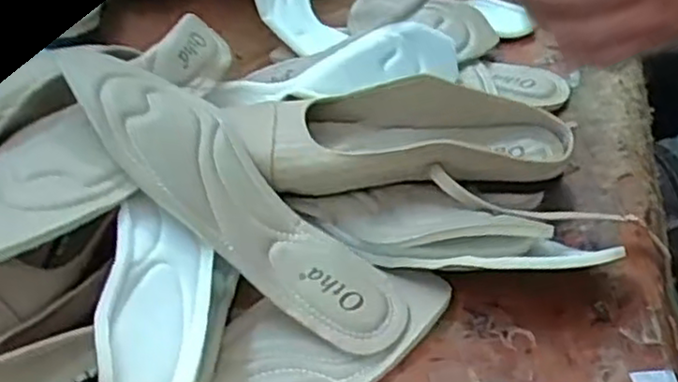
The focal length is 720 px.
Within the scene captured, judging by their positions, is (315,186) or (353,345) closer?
(353,345)

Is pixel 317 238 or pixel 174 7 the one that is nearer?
pixel 317 238

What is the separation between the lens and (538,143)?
0.508m

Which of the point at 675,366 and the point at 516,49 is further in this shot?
the point at 516,49

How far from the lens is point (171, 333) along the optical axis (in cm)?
36.0

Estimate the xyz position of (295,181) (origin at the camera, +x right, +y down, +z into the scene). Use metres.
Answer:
(-0.027, -0.006, 0.455)

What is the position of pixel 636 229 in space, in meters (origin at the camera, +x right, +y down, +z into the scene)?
(0.184, 0.024, 0.447)

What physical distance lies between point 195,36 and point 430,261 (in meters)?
0.235

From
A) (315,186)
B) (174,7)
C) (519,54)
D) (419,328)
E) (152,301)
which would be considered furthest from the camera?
(174,7)

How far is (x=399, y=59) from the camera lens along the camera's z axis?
0.571 meters

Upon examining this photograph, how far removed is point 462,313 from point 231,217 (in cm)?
14.5

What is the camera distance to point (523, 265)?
0.400 meters

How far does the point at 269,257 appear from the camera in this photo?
41.0cm

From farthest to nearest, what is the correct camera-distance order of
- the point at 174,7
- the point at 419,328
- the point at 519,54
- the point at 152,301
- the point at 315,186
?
the point at 174,7 > the point at 519,54 > the point at 315,186 > the point at 419,328 > the point at 152,301

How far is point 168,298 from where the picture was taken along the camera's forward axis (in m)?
0.371

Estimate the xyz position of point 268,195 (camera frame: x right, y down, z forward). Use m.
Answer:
(-0.042, 0.003, 0.432)

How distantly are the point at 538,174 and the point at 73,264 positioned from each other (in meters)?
0.296

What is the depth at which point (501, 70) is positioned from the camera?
605mm

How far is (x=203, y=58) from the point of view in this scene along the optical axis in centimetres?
50.1

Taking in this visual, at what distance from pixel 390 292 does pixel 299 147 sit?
0.355ft

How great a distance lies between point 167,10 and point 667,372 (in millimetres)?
587

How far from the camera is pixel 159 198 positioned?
397 millimetres

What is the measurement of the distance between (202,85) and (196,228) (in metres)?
0.130
